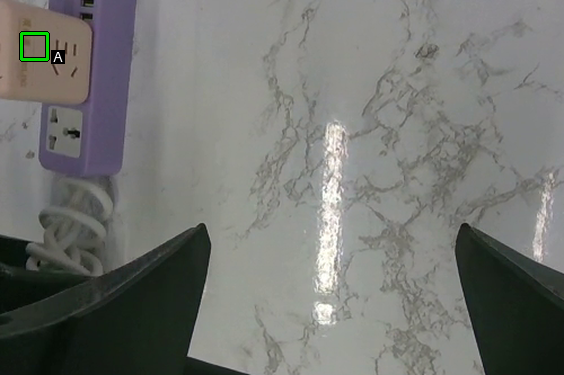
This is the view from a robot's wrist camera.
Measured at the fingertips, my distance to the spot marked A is 22.9 centimeters.
